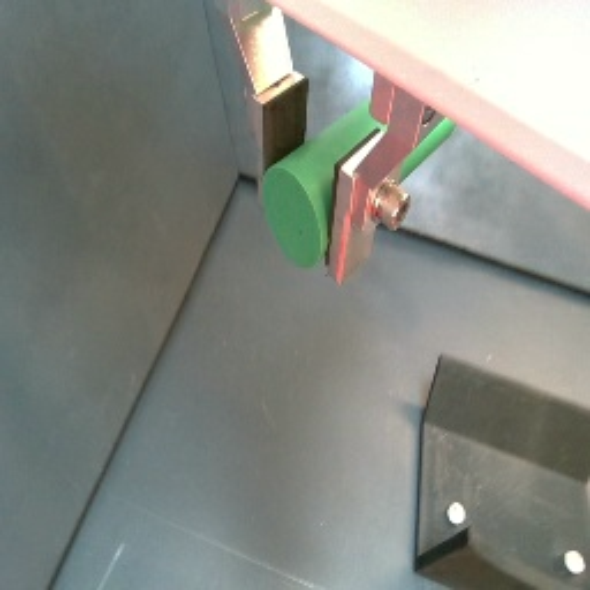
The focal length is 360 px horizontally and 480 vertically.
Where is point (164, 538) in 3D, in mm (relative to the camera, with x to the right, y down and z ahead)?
(-78, 115, 228)

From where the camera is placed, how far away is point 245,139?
373 millimetres

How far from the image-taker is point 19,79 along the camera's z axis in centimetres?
22.6

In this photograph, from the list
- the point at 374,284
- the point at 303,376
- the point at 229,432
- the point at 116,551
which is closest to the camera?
the point at 116,551

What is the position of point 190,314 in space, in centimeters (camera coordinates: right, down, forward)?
(-8.3, 1.1, 30.4)

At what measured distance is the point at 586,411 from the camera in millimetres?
250

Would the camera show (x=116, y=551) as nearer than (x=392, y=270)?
Yes

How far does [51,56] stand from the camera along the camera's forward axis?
242 mm

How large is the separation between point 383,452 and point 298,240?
17.0 centimetres

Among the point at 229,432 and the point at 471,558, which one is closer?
the point at 471,558

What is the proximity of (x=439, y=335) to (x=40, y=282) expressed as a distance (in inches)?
11.88

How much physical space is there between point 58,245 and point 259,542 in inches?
7.62

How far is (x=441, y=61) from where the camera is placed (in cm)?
6.5

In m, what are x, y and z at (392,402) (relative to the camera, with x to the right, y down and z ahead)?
(0.082, 0.062, 0.283)

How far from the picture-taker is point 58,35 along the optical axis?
0.813 ft

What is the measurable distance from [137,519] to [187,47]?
0.306 meters

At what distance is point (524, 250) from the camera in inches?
13.57

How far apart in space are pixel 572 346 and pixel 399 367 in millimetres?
165

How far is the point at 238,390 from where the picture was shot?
0.277 meters

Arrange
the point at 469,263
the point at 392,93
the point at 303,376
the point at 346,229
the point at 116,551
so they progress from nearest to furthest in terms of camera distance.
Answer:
1. the point at 392,93
2. the point at 346,229
3. the point at 116,551
4. the point at 303,376
5. the point at 469,263

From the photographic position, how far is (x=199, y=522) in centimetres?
23.3

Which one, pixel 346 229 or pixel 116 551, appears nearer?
pixel 346 229

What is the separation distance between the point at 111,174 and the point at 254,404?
16.7 cm
